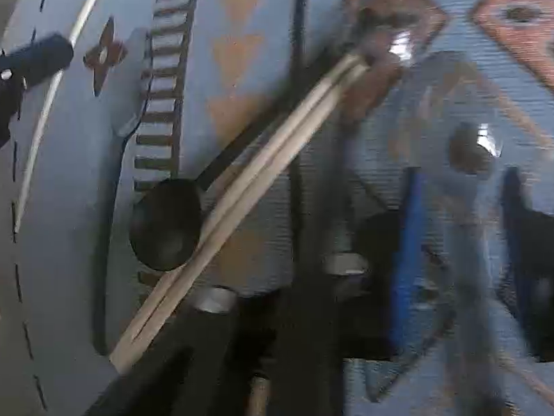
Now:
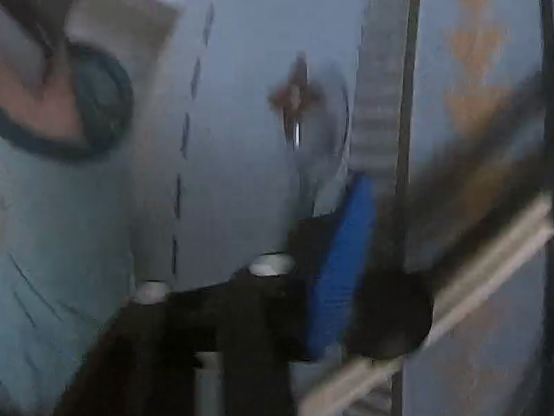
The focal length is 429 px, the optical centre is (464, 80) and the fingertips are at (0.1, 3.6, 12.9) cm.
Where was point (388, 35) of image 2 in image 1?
out of view
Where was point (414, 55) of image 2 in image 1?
[194, 9]
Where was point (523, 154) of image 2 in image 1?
[270, 89]
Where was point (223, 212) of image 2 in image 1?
[46, 169]
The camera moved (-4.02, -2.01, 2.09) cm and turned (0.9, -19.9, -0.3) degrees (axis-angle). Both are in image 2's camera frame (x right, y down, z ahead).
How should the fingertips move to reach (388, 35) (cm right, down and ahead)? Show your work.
In image 1: out of view, so can't triangulate
Depth by eye ≈ 19.7 cm
Right of the camera = (x - centre x) × depth / focal length = (388 - 464) × 19.7 / 429 = -3.5 cm
Down from the camera = (y - centre y) × depth / focal length = (35 - 80) × 19.7 / 429 = -2.1 cm
From the fingertips = (right, down, depth) - fingertips = (-3.5, -2.1, 19.7) - (0.1, 3.6, 12.9) = (-3.6, -5.7, 6.8) cm
Would closing now pinch that exact spot? no
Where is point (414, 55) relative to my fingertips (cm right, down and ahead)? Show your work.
In image 1: (194, 9)
Lens distortion: too large to triangulate
Depth by eye ≈ 18.8 cm
Right of the camera = (x - centre x) × depth / focal length = (414 - 464) × 18.8 / 429 = -2.2 cm
Down from the camera = (y - centre y) × depth / focal length = (55 - 80) × 18.8 / 429 = -1.1 cm
From the fingertips = (right, down, depth) - fingertips = (-2.2, -1.1, 18.8) - (0.1, 3.6, 12.9) = (-2.3, -4.7, 5.9) cm
Would closing now pinch that exact spot? no
